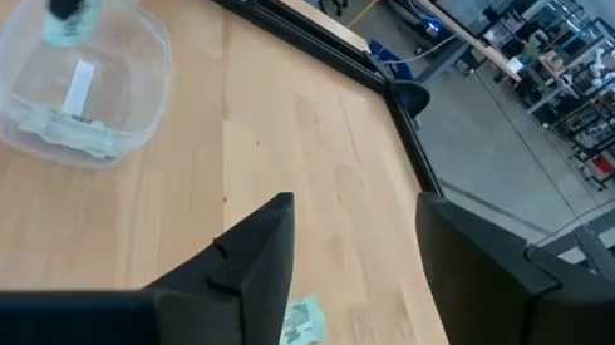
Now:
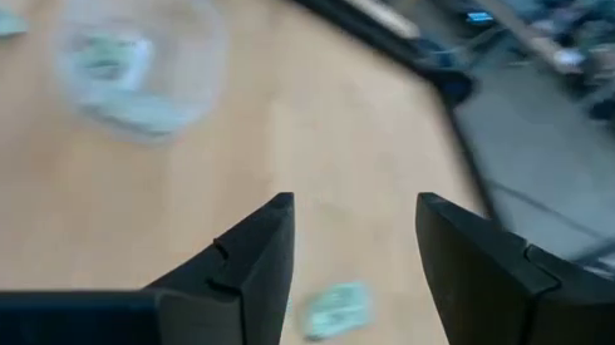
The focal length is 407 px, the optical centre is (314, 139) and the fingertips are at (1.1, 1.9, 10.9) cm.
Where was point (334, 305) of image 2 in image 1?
[290, 323]
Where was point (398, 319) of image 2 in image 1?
[354, 333]
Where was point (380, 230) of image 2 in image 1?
[336, 242]
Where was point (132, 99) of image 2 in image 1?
[75, 125]
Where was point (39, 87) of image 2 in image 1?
out of view
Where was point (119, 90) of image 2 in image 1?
[62, 116]
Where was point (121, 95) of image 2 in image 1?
[63, 121]
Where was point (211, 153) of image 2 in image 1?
[160, 175]
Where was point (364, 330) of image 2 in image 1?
out of view
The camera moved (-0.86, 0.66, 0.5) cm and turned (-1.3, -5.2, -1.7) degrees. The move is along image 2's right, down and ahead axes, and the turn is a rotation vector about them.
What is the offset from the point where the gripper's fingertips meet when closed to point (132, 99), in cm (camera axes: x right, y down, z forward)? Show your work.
In image 1: (75, 125)
Lens distortion: small
Without the rotation = (75, 125) rotated by (1.3, 5.2, 1.7) degrees = (123, 110)
Disparity in y = 110 - 99 = 11 px
Pixels from centre = 110 - 139 = -29 px
Depth = (focal length * move down - pixels from centre * move ahead) / disparity = (407 * 0.66 - (-29) * 0.5) / 11 = (268.62 - (-14.5)) / 11 = 283.12 / 11 = 25.7 cm
Right of the camera = (x - centre x) * depth / focal length = (132 - 314) * 25.7 / 407 = -11.5 cm
Down from the camera = (y - centre y) * depth / focal length = (99 - 139) * 25.7 / 407 = -2.5 cm
Offset = (right, down, depth) - fingertips = (-11.5, -2.5, 25.7) - (1.1, 1.9, 10.9) = (-12.6, -4.4, 14.8) cm
Between the fingers? no
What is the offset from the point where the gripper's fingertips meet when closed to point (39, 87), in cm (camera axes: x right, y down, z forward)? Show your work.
In image 1: out of view, so can't triangulate
Depth by eye: about 24.7 cm
Right of the camera: about -16.9 cm
Down from the camera: about -3.2 cm
Offset = (right, down, depth) - fingertips = (-16.9, -3.2, 24.7) - (1.1, 1.9, 10.9) = (-18.0, -5.1, 13.8) cm
Between the fingers? no
